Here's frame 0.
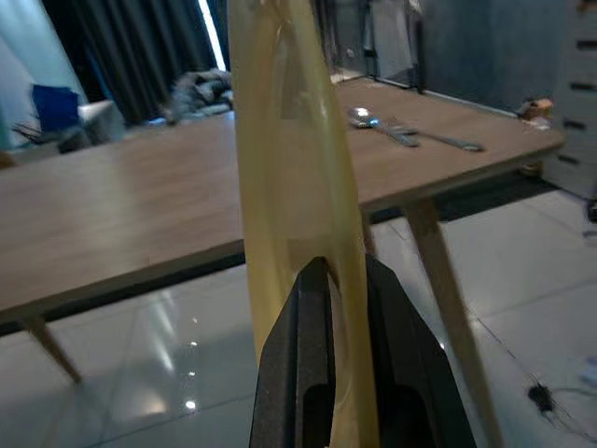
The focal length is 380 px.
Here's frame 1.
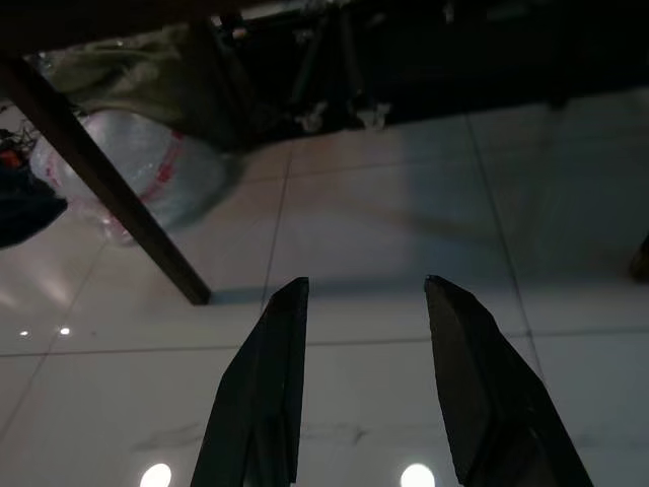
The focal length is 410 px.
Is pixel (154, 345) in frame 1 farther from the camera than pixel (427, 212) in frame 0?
yes

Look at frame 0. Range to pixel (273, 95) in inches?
5.8 in

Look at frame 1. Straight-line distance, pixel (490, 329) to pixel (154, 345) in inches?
37.2 in

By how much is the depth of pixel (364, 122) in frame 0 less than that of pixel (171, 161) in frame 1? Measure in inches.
22.6 in

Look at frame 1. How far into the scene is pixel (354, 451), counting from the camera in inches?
26.4 in

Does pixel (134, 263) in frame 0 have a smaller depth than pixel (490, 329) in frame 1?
no

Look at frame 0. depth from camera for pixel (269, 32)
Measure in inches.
5.3 in

